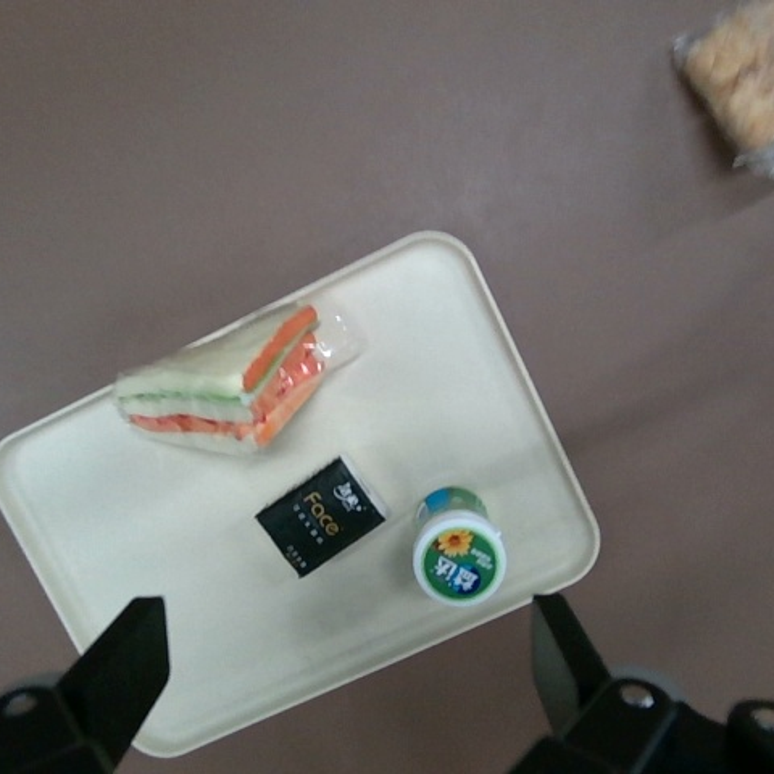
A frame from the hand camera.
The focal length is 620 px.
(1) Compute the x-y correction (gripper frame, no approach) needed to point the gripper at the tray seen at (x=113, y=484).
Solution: Left: 19.5 centimeters and down: 5.4 centimeters.
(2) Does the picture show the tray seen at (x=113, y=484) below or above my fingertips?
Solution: Above.
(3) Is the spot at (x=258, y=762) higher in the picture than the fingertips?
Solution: No.
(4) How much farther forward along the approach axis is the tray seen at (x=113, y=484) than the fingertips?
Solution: 28.8 centimeters.
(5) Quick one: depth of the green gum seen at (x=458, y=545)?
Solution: 35.9 centimeters.
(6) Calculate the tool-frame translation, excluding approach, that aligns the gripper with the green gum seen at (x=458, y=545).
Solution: Right: 4.6 centimeters and down: 6.4 centimeters.
